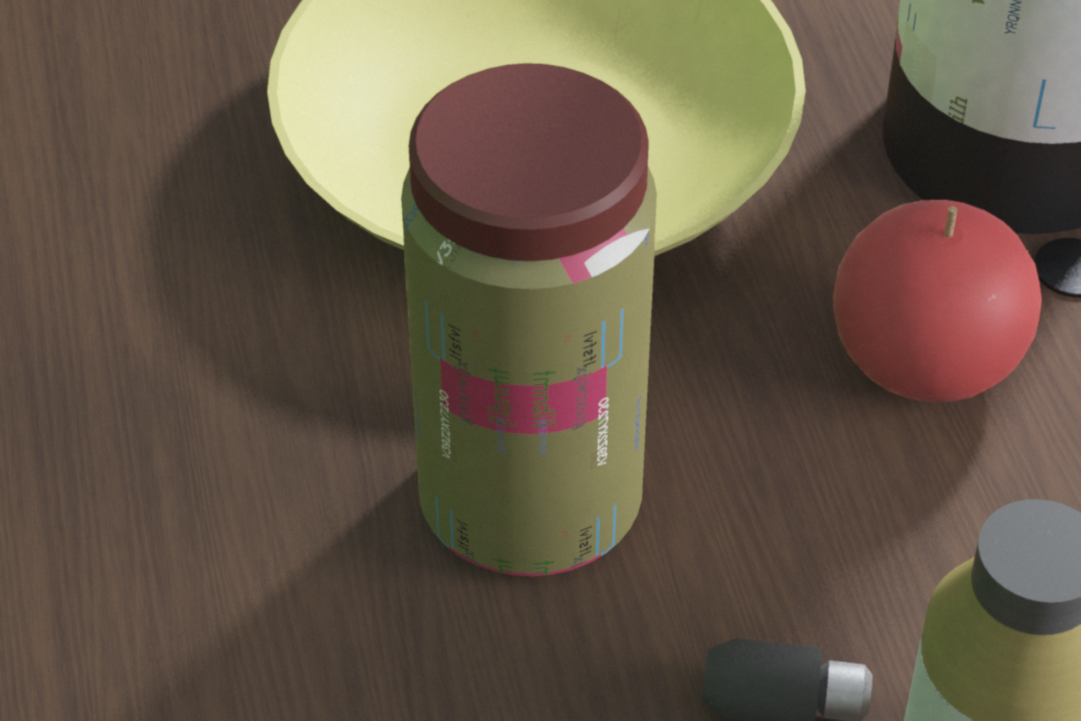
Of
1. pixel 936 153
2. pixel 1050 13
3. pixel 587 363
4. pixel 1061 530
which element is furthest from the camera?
pixel 936 153

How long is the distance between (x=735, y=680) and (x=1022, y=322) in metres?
0.143

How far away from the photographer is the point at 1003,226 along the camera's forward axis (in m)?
0.703

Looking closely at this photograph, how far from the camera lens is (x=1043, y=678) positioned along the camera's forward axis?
563 mm

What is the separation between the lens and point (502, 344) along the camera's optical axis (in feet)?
1.976

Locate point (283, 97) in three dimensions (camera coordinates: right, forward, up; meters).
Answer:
(-0.082, 0.768, 0.084)

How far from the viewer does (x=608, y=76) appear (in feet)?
2.678

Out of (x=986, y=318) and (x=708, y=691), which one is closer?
(x=708, y=691)

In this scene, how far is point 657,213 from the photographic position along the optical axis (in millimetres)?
769

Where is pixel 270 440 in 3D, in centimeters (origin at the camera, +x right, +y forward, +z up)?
(-8.0, 71.5, -2.4)

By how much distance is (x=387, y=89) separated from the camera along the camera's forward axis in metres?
0.806

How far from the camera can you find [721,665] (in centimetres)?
63.8

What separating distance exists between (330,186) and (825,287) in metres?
0.159

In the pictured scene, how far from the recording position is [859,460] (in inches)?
27.94

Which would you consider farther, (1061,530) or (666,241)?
(666,241)

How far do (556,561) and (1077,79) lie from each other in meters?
0.217

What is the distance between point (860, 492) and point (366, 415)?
0.488 feet
